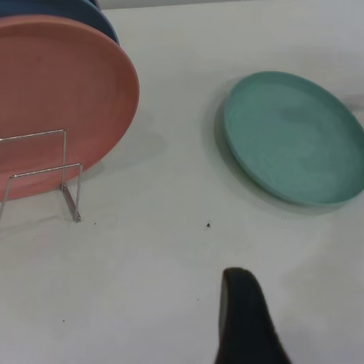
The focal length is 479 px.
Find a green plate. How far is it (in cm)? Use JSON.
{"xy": [294, 137], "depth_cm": 60.6}
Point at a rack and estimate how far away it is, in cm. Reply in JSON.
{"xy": [45, 170], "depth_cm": 46.0}
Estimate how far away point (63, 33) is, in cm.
35.1
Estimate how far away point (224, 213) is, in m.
0.525
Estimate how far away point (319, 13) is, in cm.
77.1
